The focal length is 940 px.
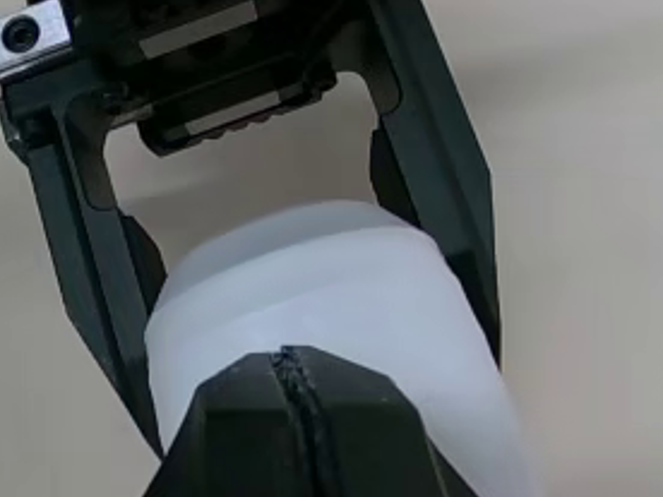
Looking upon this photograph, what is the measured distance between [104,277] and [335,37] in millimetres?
58

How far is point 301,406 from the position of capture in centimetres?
7.6

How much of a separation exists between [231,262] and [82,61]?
0.160ft

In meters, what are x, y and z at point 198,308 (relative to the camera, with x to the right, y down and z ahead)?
(-0.016, 0.007, 0.112)

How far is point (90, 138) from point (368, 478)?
0.318ft

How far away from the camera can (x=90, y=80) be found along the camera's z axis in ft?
0.47

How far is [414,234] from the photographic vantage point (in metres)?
0.12

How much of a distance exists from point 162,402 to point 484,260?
0.05m

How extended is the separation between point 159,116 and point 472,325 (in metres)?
0.08

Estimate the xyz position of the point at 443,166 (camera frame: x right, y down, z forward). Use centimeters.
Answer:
(1.6, -1.2, 14.3)

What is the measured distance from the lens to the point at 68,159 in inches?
5.56

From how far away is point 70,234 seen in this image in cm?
13.7

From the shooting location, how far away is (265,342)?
0.11 m

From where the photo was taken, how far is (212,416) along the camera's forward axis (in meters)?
0.07

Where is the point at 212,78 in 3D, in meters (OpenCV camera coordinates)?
(-0.021, -0.030, 0.165)

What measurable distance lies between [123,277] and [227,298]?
3.1cm

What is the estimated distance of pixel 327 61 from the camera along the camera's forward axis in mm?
171

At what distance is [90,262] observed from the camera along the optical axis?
0.14 m
